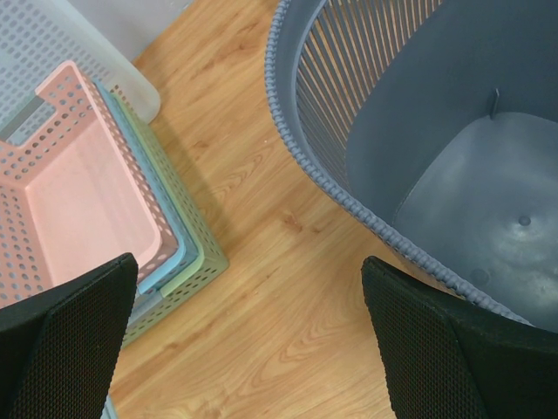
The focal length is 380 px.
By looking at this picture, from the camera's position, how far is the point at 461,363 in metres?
0.082

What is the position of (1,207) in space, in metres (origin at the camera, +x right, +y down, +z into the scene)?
(-0.363, -0.003, 0.460)

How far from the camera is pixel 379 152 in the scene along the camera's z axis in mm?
299

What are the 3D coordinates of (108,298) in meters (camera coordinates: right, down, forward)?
(-0.054, 0.028, 0.114)

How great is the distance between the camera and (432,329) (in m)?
0.094

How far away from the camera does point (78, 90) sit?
462mm

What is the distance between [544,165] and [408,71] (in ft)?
0.663

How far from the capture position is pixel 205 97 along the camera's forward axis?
1.797ft

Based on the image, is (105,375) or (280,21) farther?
(280,21)

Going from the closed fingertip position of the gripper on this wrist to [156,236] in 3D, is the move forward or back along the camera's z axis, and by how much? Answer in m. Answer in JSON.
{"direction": "forward", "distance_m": 0.169}

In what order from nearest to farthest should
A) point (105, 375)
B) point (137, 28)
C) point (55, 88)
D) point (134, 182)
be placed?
point (105, 375), point (134, 182), point (55, 88), point (137, 28)

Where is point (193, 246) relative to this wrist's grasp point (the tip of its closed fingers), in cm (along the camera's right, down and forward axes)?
(-7.4, 1.7, 22.6)

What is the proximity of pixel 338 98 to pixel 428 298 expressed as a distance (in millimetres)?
140

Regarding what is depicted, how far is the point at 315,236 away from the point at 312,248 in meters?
0.013

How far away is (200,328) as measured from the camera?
447mm

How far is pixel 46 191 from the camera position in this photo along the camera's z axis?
19.82 inches

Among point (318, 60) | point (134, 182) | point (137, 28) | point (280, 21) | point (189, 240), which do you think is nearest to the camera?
point (280, 21)

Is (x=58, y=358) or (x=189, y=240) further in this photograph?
(x=189, y=240)

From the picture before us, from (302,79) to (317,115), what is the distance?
23 millimetres

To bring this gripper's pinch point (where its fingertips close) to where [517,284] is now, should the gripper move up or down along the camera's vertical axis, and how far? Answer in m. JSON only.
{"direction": "down", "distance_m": 0.047}

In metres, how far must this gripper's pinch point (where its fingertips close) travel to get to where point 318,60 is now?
0.104

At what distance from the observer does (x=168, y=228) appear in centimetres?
35.3

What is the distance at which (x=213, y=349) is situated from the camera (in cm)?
43.4

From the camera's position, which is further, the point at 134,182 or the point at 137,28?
the point at 137,28

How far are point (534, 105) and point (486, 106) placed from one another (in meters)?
0.039

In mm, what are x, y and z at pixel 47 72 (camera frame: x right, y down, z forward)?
(-332, -196, 512)

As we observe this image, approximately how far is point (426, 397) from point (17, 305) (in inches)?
4.13
